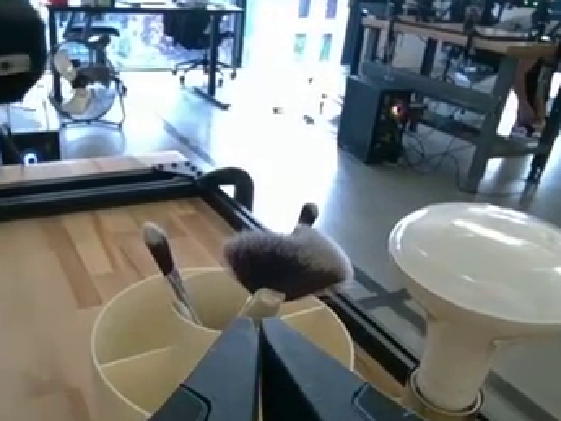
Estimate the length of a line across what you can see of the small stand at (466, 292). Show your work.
Physical span ≈ 7.5 cm
Edge pixels: (400, 221), (512, 343)
Span in pixels = √((512 − 400)² + (343 − 221)²) = 166 px
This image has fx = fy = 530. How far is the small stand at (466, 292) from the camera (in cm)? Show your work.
Depth = focal length × physical span / span in pixels = 530 × 7.5 / 166 = 23.9 cm
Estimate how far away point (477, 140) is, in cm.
298.3
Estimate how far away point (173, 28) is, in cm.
425.4
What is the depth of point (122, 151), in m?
3.158
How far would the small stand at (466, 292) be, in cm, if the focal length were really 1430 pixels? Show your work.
Depth = focal length × physical span / span in pixels = 1430 × 7.5 / 166 = 64.6 cm
